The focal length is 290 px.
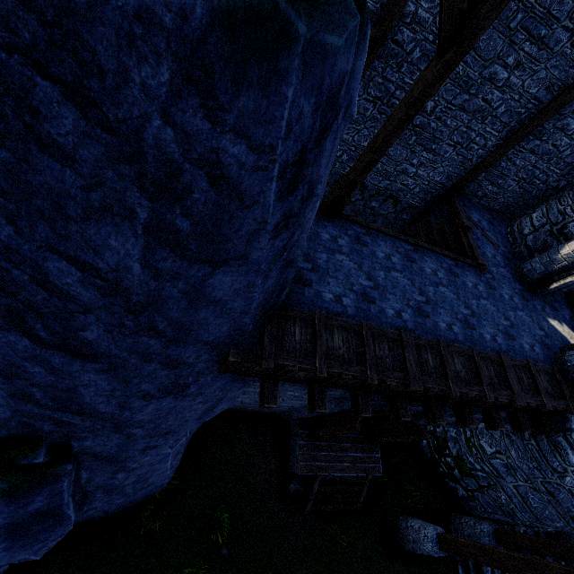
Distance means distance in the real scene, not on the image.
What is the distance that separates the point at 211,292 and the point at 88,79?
85.0 inches

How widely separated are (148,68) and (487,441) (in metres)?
12.4

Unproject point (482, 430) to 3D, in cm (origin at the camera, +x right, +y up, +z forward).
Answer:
(651, -480, 958)

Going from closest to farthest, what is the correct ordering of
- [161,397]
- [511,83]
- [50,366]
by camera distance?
[50,366] < [161,397] < [511,83]

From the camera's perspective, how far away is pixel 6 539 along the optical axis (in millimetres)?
4691

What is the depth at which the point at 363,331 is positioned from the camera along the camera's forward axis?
17.7 feet

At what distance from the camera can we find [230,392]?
5562mm

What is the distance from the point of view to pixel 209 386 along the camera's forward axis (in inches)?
196

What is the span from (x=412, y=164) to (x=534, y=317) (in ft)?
19.3

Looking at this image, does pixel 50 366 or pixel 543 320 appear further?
pixel 543 320

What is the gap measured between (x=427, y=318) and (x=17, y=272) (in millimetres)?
6817

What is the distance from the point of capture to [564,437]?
25.1ft

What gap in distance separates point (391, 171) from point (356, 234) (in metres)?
4.22

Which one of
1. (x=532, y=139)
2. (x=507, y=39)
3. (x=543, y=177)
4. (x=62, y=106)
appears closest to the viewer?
(x=62, y=106)

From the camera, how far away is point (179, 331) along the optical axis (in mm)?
3648

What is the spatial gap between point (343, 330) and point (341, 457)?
6.16 meters

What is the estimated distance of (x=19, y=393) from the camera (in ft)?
11.7

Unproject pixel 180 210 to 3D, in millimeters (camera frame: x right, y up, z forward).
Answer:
(-949, 685, 2562)

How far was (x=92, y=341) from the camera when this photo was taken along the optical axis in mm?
3236

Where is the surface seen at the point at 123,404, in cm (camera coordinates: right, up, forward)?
(-238, -171, 417)

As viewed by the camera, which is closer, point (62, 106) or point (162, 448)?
point (62, 106)

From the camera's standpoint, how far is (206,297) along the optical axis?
3459mm
